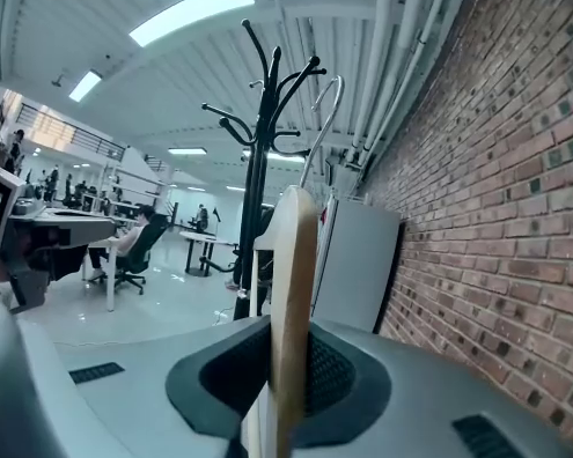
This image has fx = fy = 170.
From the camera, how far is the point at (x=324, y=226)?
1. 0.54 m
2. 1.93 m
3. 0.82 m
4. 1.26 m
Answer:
4
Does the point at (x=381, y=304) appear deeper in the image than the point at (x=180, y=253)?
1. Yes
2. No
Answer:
2
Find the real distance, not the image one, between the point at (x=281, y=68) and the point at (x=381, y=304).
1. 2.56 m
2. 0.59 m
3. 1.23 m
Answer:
1
